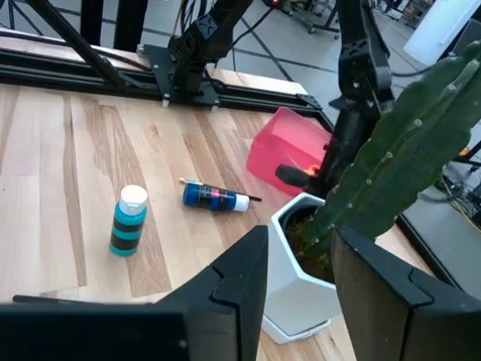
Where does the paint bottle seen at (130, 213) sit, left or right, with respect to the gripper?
left

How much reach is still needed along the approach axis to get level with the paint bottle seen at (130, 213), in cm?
23.0

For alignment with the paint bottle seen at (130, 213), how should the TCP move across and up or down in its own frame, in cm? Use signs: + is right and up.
(-16.5, -10.3)

